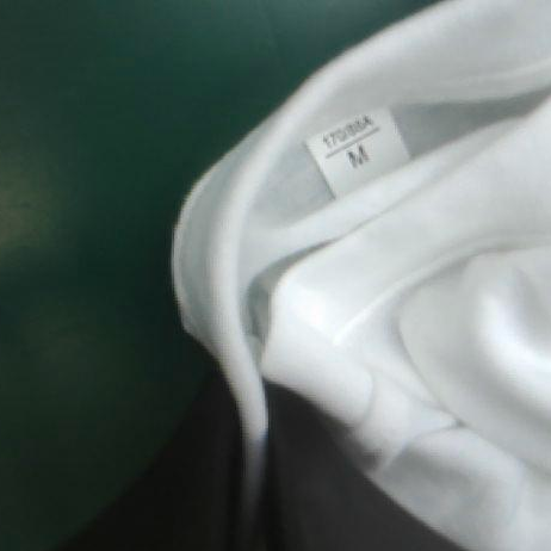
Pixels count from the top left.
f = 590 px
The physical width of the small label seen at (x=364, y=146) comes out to 1.5 centimeters.
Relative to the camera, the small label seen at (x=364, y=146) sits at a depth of 10.2 centimeters.
